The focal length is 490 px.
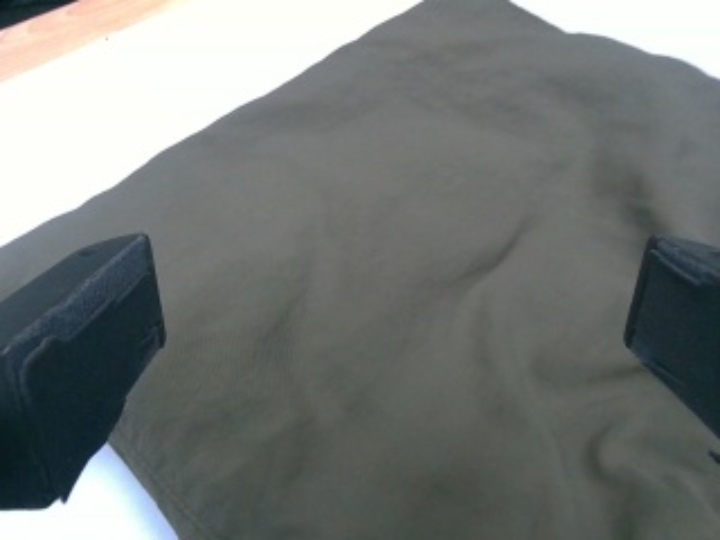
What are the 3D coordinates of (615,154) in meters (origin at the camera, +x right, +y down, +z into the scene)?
(0.098, -0.044, 0.186)

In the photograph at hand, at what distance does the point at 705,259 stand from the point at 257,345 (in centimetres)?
11.0

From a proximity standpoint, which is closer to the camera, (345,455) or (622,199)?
(345,455)

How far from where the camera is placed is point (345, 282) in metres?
0.162

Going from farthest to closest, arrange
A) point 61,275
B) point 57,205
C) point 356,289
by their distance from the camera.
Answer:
point 57,205
point 356,289
point 61,275

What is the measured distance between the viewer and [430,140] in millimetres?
199

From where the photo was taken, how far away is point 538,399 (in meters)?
0.141

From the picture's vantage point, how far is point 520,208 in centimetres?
18.0

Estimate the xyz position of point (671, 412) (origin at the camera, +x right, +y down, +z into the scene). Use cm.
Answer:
(8.4, 3.8, 13.0)

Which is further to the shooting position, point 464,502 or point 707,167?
point 707,167

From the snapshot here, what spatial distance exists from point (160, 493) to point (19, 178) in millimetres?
173

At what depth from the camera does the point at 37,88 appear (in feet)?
0.852

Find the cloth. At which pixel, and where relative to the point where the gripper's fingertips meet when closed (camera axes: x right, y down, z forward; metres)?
(424, 226), offset (0.013, -0.022, 0.063)

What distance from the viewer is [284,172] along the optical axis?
0.620 ft

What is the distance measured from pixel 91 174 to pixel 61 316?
0.608ft

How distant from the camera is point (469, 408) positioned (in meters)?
0.140

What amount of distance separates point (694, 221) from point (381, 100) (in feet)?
0.421

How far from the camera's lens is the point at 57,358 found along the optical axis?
61 mm
